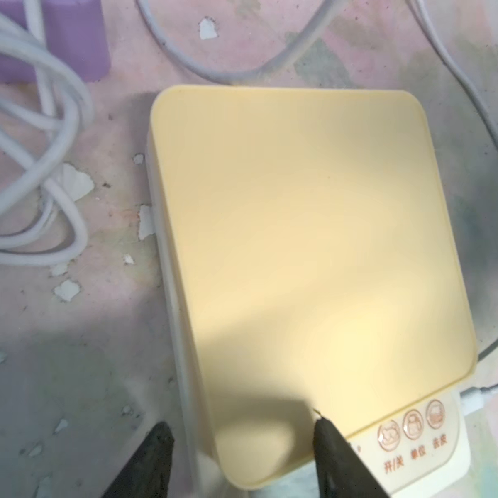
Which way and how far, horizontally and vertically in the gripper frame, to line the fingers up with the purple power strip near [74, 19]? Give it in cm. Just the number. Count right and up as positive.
[-5.2, +11.3]
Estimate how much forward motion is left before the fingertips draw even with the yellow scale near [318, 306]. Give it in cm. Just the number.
2.2
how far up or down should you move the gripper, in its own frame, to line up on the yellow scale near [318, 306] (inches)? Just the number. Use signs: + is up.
+1.2
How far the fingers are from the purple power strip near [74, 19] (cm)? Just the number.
13.3
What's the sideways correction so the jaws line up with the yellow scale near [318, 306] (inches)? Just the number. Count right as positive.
+1.1
